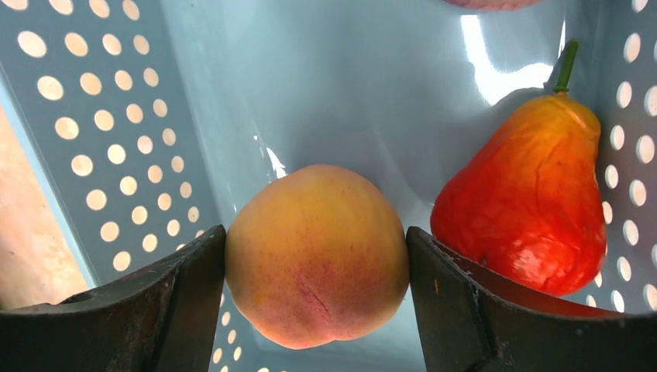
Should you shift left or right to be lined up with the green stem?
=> Right.
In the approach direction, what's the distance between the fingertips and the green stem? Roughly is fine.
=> 4 centimetres.
